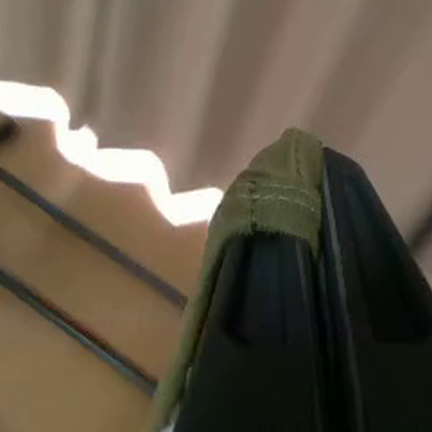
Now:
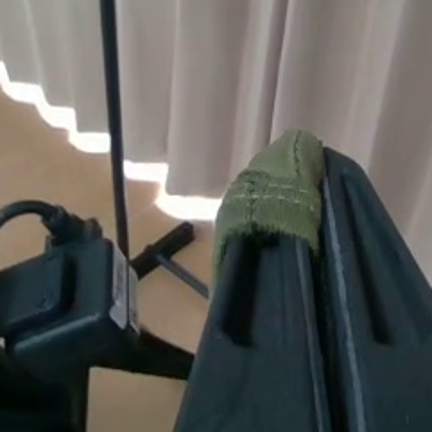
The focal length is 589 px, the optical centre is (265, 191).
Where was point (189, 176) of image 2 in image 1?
[10, 62]
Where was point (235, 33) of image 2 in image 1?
out of view
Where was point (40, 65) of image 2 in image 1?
out of view
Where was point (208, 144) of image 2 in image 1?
[34, 29]
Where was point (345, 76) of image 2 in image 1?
out of view
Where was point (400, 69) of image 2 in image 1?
out of view
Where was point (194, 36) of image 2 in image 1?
out of view
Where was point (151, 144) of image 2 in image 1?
out of view
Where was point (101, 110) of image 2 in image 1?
out of view
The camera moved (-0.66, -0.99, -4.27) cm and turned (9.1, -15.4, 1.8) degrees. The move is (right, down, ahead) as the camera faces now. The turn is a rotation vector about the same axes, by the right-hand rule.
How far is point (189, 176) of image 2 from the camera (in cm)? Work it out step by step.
Same point in image 1: (10, 62)
Lens distortion: small
Corrected for the turn = (10, 62) rotated by (-9.1, 15.4, -1.8) degrees = (183, 169)
Parallax in y = 169 - 176 = -7 px, too small to triangulate
Estimated depth ≈ 124.1 cm
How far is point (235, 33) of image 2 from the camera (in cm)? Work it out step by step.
Same point in image 1: out of view, so can't triangulate
Estimated depth ≈ 95.9 cm
